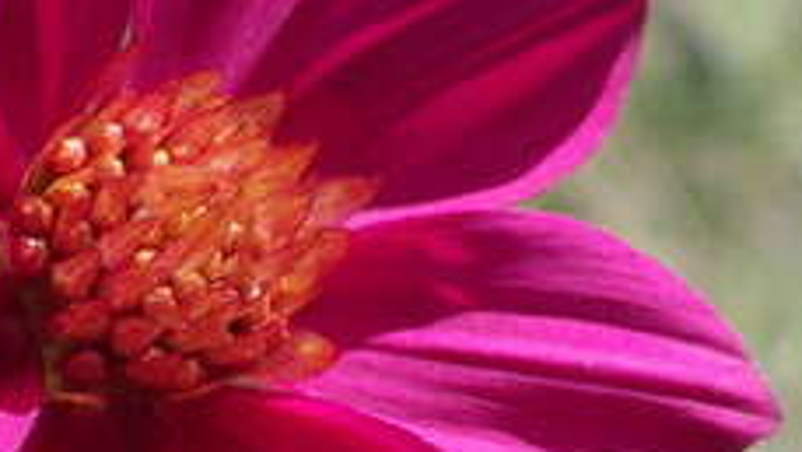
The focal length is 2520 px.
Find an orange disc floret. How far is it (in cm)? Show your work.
Location: (173, 243)
Edge pixels: (26, 296), (369, 180)
Size in the image = sqrt((369 - 26)^2 + (296 - 180)^2) = 362 px
Actual size ≈ 2.1 cm
Distance = focal length * actual size / size in the image = 2520 * 2.1 / 362 = 14.6 cm
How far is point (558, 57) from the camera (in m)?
0.152
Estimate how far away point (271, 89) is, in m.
0.155
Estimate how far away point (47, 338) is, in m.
0.143
